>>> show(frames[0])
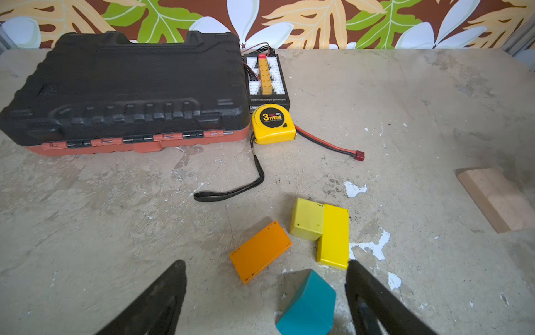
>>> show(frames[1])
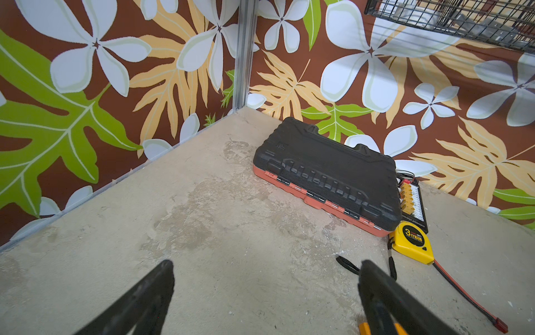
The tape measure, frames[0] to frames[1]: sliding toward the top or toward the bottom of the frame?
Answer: toward the bottom
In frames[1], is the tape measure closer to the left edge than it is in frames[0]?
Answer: no
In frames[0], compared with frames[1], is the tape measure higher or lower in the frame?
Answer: higher
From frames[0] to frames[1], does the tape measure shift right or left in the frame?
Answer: right
